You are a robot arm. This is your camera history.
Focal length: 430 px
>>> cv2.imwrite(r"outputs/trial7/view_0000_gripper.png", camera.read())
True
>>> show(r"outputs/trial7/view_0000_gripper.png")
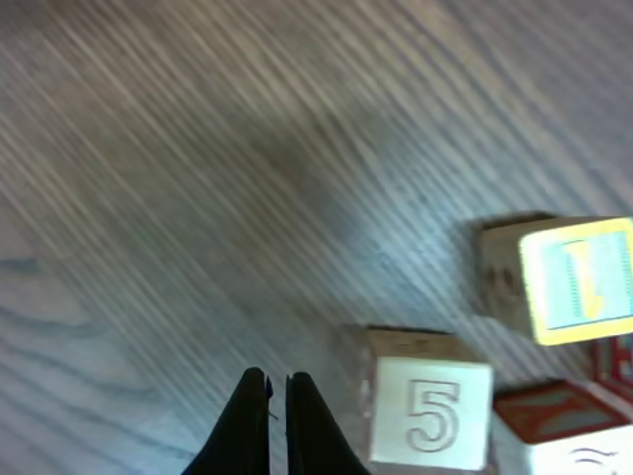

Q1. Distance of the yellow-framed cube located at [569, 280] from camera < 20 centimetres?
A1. Yes.

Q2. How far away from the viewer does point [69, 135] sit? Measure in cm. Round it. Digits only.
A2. 14

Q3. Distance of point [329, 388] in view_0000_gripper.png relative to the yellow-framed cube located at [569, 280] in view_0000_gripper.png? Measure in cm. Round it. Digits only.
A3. 8

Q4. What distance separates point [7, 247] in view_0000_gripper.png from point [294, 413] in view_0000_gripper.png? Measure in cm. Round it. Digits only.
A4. 13

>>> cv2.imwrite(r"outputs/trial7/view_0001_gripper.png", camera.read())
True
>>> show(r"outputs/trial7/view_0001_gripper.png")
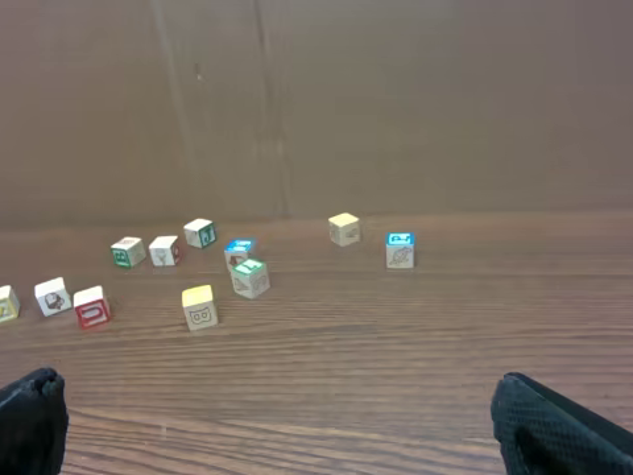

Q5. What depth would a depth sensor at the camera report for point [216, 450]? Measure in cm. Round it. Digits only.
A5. 30

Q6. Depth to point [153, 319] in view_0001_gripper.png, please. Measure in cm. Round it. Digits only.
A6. 44

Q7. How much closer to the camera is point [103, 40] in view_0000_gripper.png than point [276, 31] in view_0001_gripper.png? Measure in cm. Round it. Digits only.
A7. 39

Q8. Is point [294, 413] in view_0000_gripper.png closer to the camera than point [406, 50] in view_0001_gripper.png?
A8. Yes.

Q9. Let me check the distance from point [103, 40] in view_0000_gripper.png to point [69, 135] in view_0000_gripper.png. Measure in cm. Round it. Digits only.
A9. 3

